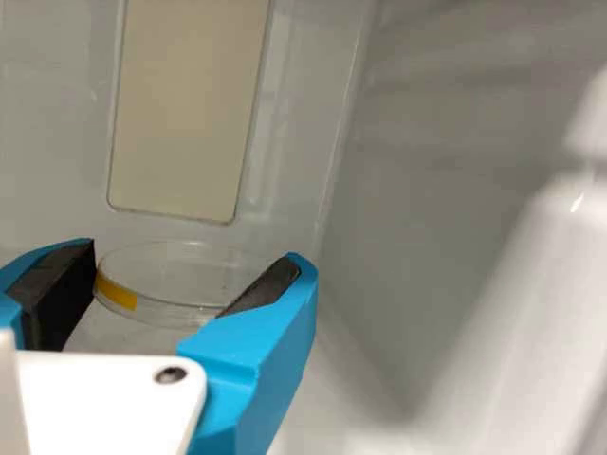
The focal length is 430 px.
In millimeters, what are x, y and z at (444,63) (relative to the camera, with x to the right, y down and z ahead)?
(77, -90, 236)

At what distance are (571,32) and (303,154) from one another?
0.208m

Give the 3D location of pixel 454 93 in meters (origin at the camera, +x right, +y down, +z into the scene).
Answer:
(0.079, -0.070, 0.224)

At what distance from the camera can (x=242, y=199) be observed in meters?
0.343

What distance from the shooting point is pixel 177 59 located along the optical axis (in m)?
0.307

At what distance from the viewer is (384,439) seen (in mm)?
202

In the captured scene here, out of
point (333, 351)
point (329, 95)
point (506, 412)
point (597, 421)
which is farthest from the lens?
point (329, 95)

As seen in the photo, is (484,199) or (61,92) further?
(61,92)

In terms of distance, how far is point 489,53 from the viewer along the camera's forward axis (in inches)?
7.93

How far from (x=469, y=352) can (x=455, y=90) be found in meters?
0.131

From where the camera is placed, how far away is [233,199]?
0.340m

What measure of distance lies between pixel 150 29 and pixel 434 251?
0.243 m

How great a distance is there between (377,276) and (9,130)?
10.80 inches

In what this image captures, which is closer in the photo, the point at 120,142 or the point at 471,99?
the point at 471,99

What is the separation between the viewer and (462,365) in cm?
19.3

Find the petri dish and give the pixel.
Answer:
(175, 305)

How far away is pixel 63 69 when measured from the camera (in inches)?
11.71

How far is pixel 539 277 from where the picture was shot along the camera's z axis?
6.31 inches
